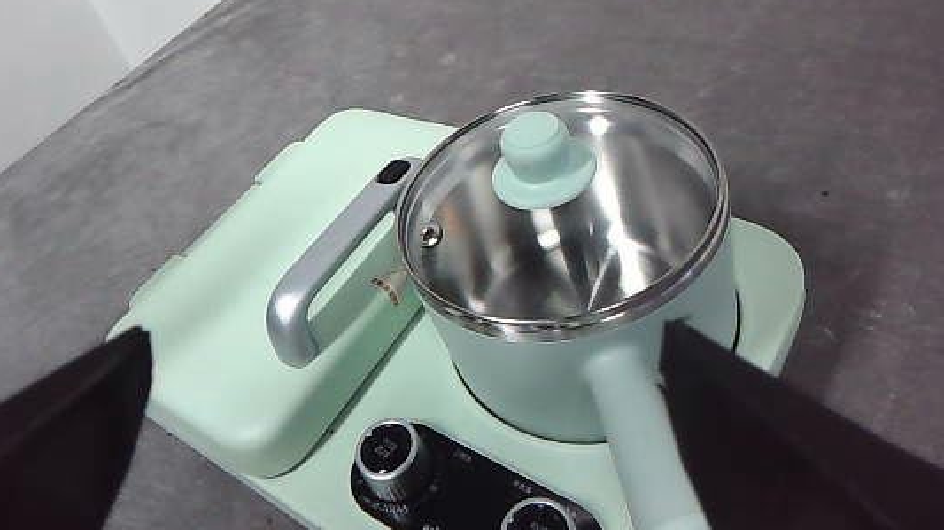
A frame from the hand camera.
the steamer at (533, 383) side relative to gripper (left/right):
Right
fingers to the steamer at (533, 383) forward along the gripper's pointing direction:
19.4 cm
